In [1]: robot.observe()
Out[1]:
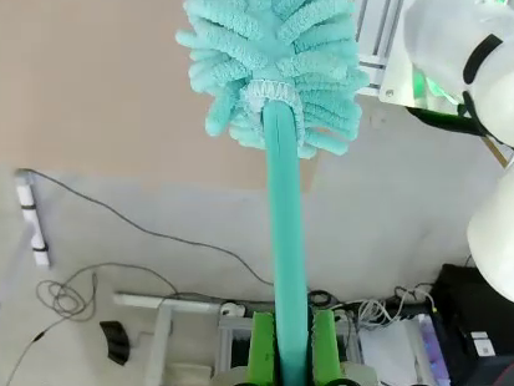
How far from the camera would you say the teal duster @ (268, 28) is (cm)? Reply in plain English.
It's roughly 14 centimeters from the lens.
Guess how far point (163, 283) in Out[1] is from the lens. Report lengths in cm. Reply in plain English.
193 centimeters, roughly.
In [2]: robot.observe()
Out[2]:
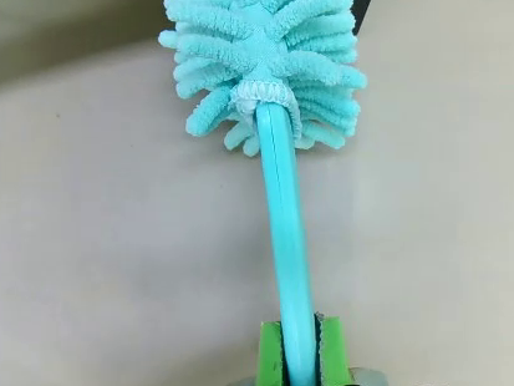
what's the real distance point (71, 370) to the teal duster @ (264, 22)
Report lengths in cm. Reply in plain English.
It's about 18 centimeters.
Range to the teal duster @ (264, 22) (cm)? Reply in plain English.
The depth is 14 centimeters.
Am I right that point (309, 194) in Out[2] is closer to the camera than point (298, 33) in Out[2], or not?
No
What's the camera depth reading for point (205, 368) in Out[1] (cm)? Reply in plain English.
The camera is 232 centimeters from point (205, 368) in Out[1].
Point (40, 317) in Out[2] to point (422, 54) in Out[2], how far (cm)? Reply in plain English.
Close to 24 centimeters.
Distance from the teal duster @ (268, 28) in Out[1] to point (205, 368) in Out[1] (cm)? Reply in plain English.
About 242 centimeters.
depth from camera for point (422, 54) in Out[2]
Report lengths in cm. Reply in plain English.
Depth: 23 centimeters.
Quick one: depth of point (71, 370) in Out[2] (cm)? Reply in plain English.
Looks like 20 centimeters.
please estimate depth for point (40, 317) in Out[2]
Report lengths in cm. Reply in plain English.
Point (40, 317) in Out[2] sits about 20 centimeters away.
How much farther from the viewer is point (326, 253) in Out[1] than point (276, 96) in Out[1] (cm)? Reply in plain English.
Estimated 169 centimeters.
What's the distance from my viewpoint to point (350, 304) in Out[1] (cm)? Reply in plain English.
200 centimeters or so.
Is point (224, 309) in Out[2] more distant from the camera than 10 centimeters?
Yes
